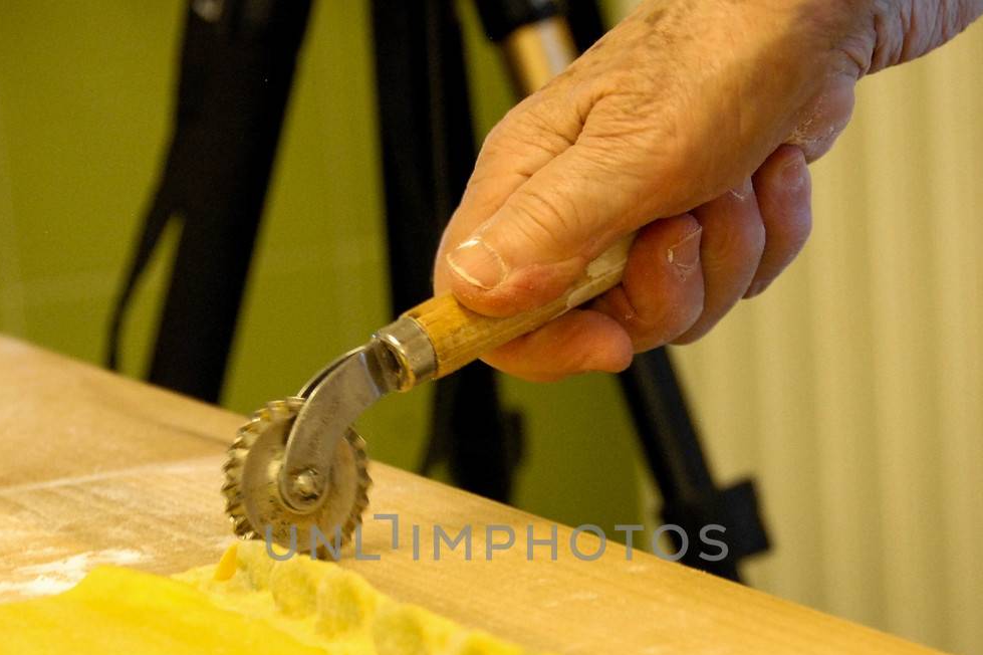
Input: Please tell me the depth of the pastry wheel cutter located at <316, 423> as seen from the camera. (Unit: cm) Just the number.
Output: 70.6
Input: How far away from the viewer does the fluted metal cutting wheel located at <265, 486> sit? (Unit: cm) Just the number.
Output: 70.4
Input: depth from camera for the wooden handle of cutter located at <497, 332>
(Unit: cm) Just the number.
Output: 75.4
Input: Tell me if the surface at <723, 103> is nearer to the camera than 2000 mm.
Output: Yes.
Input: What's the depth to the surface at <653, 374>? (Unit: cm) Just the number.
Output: 108.9
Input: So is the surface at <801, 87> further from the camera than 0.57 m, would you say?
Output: Yes.
